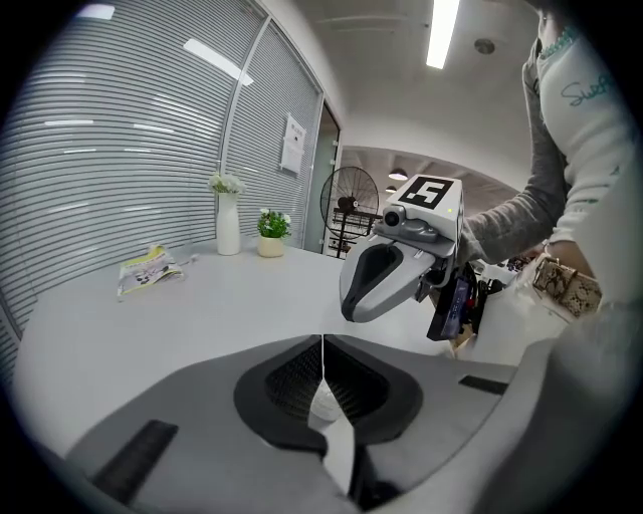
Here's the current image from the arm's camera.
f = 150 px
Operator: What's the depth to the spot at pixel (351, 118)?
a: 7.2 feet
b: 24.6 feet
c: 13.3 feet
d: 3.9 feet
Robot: a
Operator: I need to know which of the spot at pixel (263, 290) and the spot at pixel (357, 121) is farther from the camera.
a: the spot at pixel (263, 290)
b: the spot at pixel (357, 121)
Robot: b
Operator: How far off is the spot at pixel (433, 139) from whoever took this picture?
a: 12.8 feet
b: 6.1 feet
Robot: b
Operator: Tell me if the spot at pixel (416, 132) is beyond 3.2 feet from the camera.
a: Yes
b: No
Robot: a
